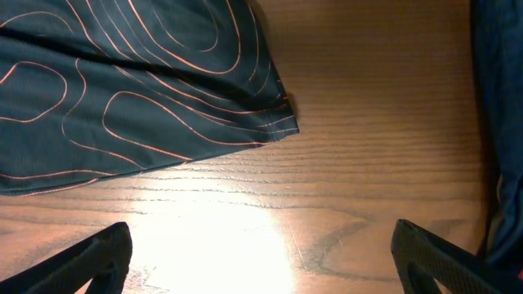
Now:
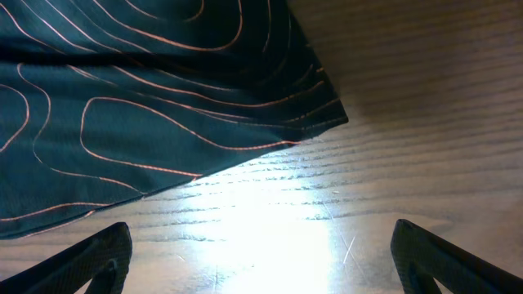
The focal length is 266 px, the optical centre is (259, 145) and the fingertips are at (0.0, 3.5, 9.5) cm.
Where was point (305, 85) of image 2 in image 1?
[274, 105]
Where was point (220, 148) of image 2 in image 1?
[209, 141]
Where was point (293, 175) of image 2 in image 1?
[258, 170]
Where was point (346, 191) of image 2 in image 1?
[295, 187]
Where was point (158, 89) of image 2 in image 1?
[174, 92]
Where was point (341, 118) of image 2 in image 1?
[294, 129]
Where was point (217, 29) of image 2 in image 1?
[221, 61]
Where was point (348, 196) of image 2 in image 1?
[296, 192]
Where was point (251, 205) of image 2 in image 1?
[223, 190]
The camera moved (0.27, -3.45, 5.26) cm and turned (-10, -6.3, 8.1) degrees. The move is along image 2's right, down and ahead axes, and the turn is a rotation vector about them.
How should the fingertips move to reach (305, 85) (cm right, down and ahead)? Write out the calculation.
Match in image 1: (274, 105)
Lens distortion: small
Without the rotation = (274, 105) rotated by (10, 6.3, -8.1) degrees = (295, 51)
Disparity in y = 51 - 85 = -34 px
Pixels from centre = 51 - 145 = -94 px
Depth = (focal length * move down - pixels from centre * move ahead) / disparity = (266 * (-3.45) - (-94) * 5.26) / (-34) = (-917.7 - (-494.44)) / (-34) = -423.26 / (-34) = 12.4 cm
Right of the camera = (x - centre x) * depth / focal length = (305 - 259) * 12.4 / 266 = 2.1 cm
Down from the camera = (y - centre y) * depth / focal length = (85 - 145) * 12.4 / 266 = -2.8 cm
From the fingertips = (right, down, depth) - fingertips = (2.1, -2.8, 12.4) - (0.0, 3.5, 9.5) = (2.1, -6.3, 2.9) cm
Would closing now pinch that exact spot? no
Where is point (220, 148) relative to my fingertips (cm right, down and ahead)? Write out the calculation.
Match in image 1: (209, 141)
Lens distortion: small
Without the rotation = (209, 141) rotated by (10, 6.3, -8.1) degrees = (235, 100)
Disparity in y = 100 - 148 = -48 px
Pixels from centre = 100 - 145 = -45 px
Depth = (focal length * move down - pixels from centre * move ahead) / disparity = (266 * (-3.45) - (-45) * 5.26) / (-48) = (-917.7 - (-236.7)) / (-48) = -681 / (-48) = 14.2 cm
Right of the camera = (x - centre x) * depth / focal length = (220 - 259) * 14.2 / 266 = -2.1 cm
Down from the camera = (y - centre y) * depth / focal length = (148 - 145) * 14.2 / 266 = 0.2 cm
From the fingertips = (right, down, depth) - fingertips = (-2.1, 0.2, 14.2) - (0.0, 3.5, 9.5) = (-2.1, -3.3, 4.7) cm
Would closing now pinch that exact spot? no
